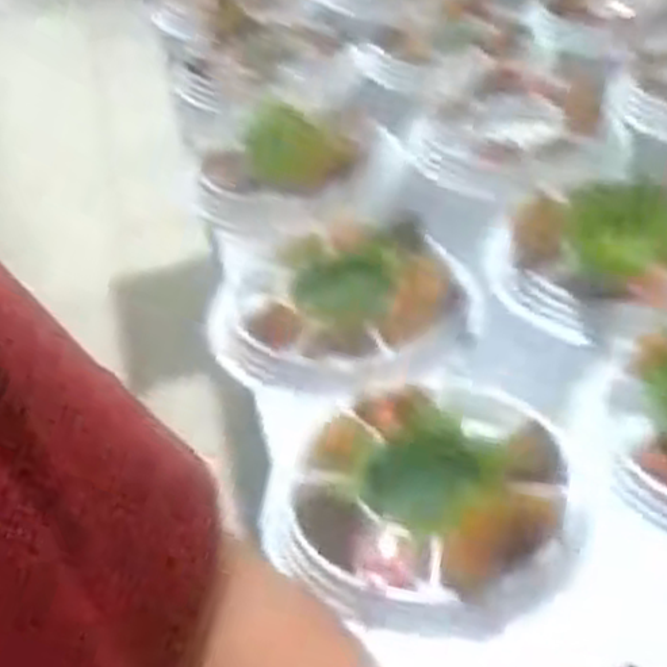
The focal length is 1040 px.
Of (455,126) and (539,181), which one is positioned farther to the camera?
(455,126)

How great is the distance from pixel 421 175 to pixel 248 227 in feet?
0.608

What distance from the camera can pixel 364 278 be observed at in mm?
911

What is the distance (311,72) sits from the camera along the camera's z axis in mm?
1319

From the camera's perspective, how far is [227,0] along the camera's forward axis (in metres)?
1.436

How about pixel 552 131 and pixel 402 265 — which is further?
pixel 552 131

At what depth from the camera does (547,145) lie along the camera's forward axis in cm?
110.0

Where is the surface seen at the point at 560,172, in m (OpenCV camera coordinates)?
(0.227, -0.161, 1.027)

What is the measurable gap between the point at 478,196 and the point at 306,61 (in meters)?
0.428

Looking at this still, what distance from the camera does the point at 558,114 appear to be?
1145mm

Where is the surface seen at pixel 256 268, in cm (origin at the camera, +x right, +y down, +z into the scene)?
(-7.1, -6.0, 96.5)

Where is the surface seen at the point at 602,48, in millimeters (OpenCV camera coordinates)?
(343, -364, 1307)

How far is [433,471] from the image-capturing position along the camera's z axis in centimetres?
72.8

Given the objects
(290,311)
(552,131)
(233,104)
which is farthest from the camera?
(233,104)

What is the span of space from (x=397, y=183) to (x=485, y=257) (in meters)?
0.160

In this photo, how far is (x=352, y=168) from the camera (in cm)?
111.1

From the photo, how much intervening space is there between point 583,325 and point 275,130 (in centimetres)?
49.1

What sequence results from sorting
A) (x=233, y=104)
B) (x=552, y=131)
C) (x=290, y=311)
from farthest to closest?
(x=233, y=104), (x=552, y=131), (x=290, y=311)

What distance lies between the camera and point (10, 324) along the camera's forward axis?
300mm

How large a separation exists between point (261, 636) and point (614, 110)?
1.017 m

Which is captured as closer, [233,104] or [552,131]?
[552,131]

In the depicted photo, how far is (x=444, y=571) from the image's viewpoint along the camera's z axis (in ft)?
2.176

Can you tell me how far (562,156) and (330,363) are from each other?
0.393m
